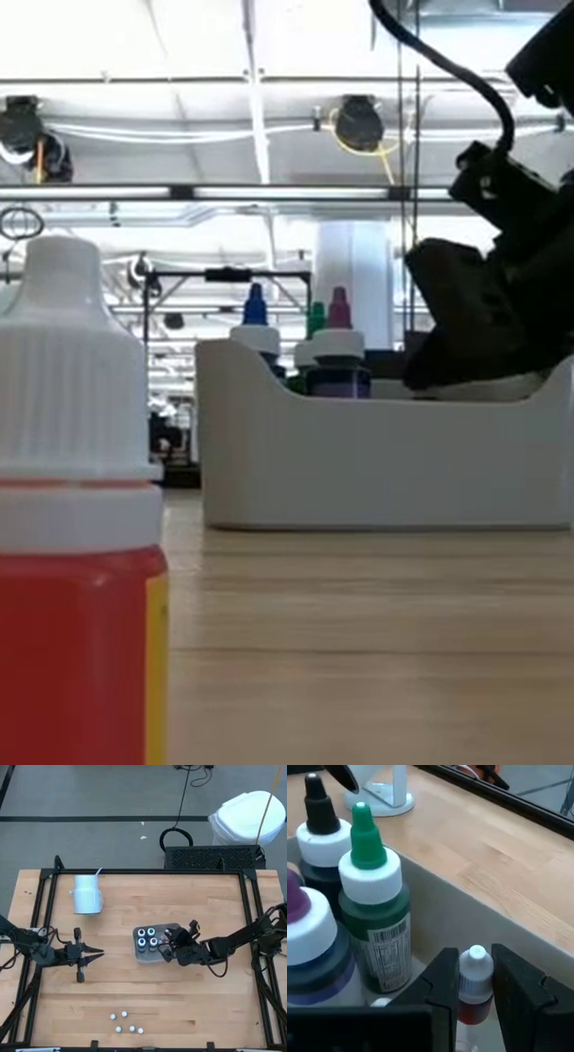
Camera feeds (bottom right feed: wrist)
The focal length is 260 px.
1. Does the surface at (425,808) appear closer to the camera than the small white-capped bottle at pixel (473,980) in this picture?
no
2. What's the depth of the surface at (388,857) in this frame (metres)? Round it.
Its depth is about 0.11 metres.
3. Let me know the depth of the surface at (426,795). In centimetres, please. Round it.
Somewhere near 41 centimetres.
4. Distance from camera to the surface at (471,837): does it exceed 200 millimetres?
yes
